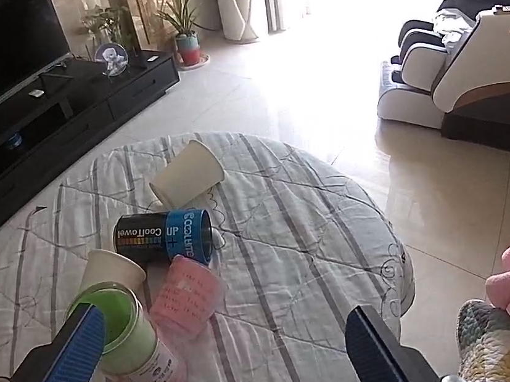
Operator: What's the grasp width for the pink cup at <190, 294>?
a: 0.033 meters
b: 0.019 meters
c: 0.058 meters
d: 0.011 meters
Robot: c
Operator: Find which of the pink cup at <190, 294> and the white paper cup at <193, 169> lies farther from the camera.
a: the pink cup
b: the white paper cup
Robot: b
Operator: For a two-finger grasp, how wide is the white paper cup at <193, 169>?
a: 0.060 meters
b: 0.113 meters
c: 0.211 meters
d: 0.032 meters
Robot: a
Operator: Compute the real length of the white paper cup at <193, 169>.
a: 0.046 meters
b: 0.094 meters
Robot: b
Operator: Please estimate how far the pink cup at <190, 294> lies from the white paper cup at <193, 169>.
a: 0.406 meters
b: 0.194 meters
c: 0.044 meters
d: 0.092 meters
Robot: b
